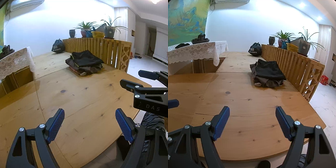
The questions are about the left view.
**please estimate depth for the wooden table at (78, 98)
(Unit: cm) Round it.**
Its depth is about 42 cm.

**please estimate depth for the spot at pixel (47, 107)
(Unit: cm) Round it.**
Its depth is about 36 cm.

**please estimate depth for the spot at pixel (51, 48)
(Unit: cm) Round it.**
Its depth is about 163 cm.

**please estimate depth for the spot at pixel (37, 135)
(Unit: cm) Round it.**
Its depth is about 6 cm.

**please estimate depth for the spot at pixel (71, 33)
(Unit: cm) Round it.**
Its depth is about 129 cm.

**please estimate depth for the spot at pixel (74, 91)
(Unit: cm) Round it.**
Its depth is about 47 cm.

